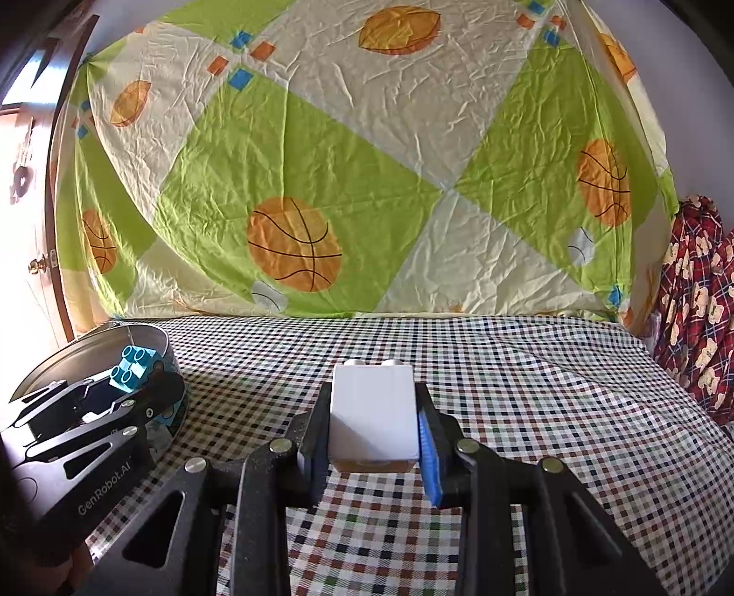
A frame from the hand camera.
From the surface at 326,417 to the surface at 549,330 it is four hundred ten millimetres.
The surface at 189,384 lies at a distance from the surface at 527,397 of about three hundred ninety-seven millimetres.
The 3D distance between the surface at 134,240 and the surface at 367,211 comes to five hundred four millimetres.
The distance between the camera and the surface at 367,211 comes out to four hundred seventeen millimetres.
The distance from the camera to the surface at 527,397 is two hundred fifty-seven millimetres.
